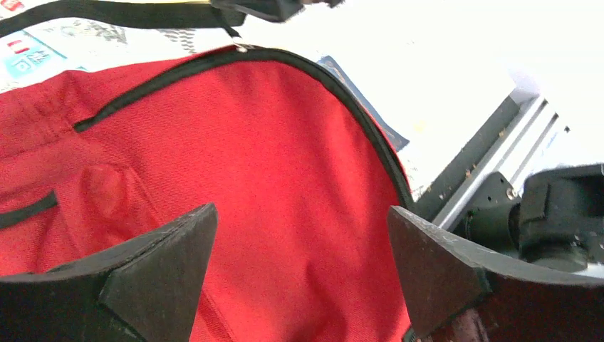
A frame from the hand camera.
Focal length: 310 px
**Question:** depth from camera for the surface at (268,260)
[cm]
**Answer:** roughly 24.2 centimetres

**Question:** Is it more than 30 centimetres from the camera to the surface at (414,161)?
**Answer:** yes

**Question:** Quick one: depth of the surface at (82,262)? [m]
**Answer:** roughly 0.080 metres

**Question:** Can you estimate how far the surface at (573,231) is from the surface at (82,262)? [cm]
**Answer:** roughly 32.1 centimetres

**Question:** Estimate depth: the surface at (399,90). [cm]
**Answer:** roughly 41.3 centimetres

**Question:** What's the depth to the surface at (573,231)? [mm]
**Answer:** roughly 243 millimetres

